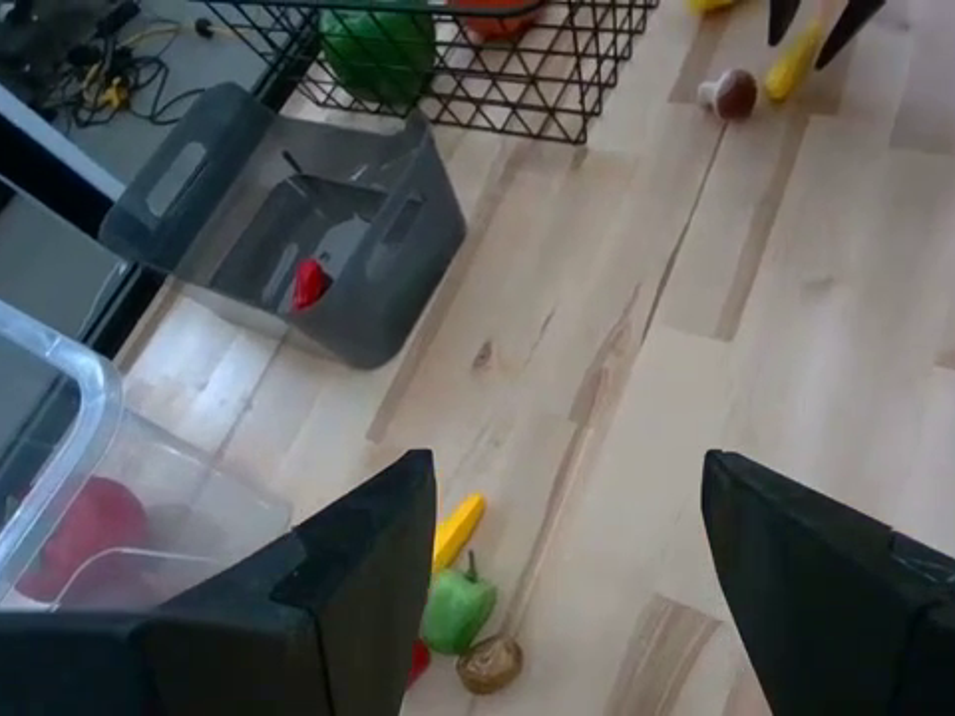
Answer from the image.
Prompt: How far forward of the tool tip is the red tomato @ <102, 526>, along the tool axis? Answer in a sentence.
Response: The forward distance from the fingertips along the approach axis to the red tomato @ <102, 526> is 11.6 centimeters.

Prompt: Q: in the gripper's own frame, how should the end effector translate to align with the red tomato @ <102, 526>? Answer in a sentence.
Response: To aim the arm at the red tomato @ <102, 526>, jog it 17.1 centimeters left and 9.0 centimeters down.

